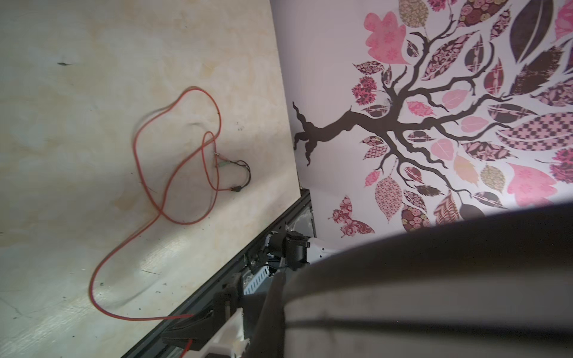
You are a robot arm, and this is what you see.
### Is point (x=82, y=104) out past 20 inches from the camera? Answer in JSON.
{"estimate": false}

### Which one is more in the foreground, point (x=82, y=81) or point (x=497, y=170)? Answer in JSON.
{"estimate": "point (x=82, y=81)"}

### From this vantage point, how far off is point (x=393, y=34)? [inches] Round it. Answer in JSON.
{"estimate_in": 23}

